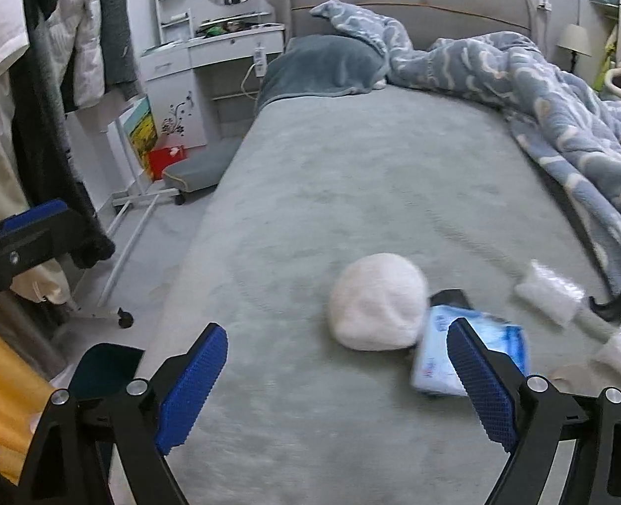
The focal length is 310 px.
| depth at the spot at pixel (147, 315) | 81.4 cm |
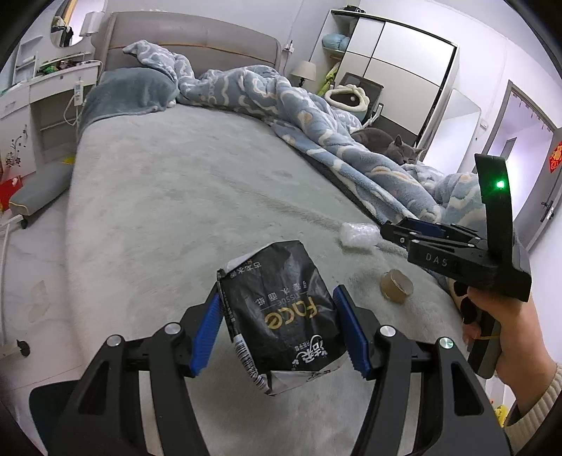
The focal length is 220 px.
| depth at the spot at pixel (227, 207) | 29.0 cm |
